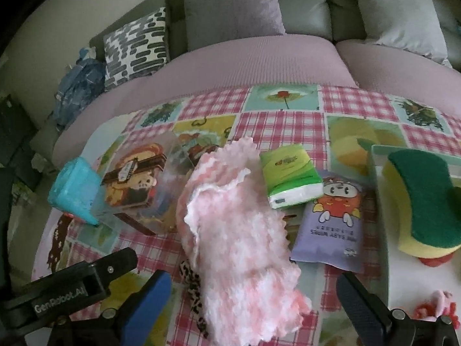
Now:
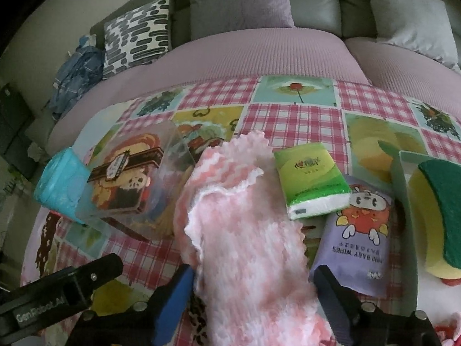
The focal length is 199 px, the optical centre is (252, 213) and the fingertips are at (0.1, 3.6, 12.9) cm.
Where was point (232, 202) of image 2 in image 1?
[225, 198]
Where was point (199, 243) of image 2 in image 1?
[196, 229]
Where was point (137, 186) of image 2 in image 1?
[145, 186]
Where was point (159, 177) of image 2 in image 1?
[163, 181]
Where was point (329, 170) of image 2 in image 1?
[303, 165]
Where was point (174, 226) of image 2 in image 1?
[176, 219]
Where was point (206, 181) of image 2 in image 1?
[203, 181]
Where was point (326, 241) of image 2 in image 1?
[304, 225]
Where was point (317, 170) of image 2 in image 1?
[293, 166]
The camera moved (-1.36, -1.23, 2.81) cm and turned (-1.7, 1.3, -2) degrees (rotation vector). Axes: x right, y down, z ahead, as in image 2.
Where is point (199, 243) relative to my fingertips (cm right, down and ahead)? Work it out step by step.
Same point in image 1: (196, 229)
Lens distortion: small
Without the rotation = (196, 229) rotated by (1.7, -1.3, 2) degrees = (191, 221)
Disparity in y = 221 - 243 = -22 px
Pixels from centre = 221 - 213 = 8 px
Depth = (focal length * move down - pixels from centre * move ahead) / disparity = (199 * (-1.23) - 8 * 2.81) / (-22) = (-244.77 - 22.48) / (-22) = -267.25 / (-22) = 12.1 cm
Right of the camera = (x - centre x) * depth / focal length = (199 - 252) * 12.1 / 199 = -3.2 cm
Down from the camera = (y - centre y) * depth / focal length = (243 - 213) * 12.1 / 199 = 1.8 cm
Offset = (right, down, depth) - fingertips = (-3.2, 1.8, 12.1) - (0.1, 3.6, 12.9) = (-3.3, -1.8, -0.8) cm
Between the fingers? no
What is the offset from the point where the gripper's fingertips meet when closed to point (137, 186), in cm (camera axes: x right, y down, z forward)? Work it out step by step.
Same point in image 1: (145, 186)
Lens distortion: too large to triangulate
Depth by eye ~ 12.7 cm
Right of the camera ~ -8.4 cm
Down from the camera ~ -2.0 cm
Offset = (right, down, depth) - fingertips = (-8.4, -2.0, 12.7) - (0.1, 3.6, 12.9) = (-8.5, -5.6, -0.2) cm
Between the fingers? no
